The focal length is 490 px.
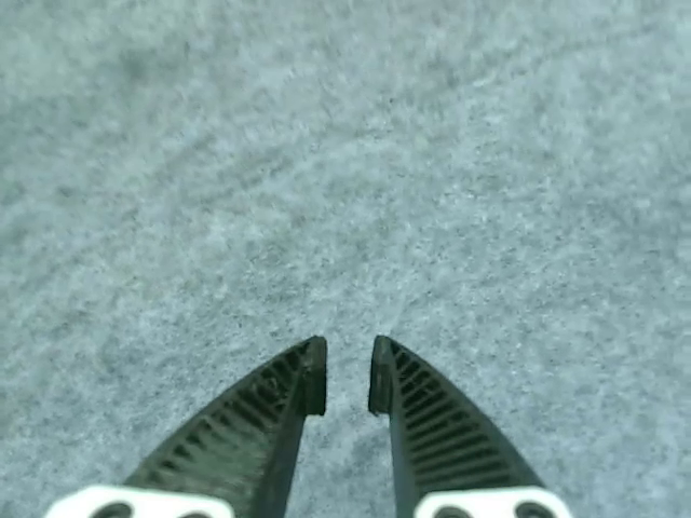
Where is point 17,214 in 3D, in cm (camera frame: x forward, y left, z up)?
(17.0, 11.9, 1.6)

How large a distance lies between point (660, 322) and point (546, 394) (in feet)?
0.14

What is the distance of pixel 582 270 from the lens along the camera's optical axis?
15.5cm

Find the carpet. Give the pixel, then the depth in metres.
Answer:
(346,161), 0.168 metres

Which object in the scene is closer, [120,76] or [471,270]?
[471,270]

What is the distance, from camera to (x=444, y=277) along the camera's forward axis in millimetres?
158

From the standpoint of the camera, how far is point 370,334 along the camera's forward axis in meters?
0.15

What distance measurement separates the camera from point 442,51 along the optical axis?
0.17 metres

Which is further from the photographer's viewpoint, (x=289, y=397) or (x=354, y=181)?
(x=354, y=181)

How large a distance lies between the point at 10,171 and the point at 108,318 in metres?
0.07

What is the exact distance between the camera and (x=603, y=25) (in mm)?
173

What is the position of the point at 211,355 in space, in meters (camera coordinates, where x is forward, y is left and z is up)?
(0.156, 0.047, -0.031)

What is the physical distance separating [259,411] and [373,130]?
4.25 inches

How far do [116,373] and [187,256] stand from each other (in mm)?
43

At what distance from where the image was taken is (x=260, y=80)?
0.18 meters

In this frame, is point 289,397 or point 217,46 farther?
point 217,46

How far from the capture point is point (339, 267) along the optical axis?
0.16 m

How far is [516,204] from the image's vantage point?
16.1cm
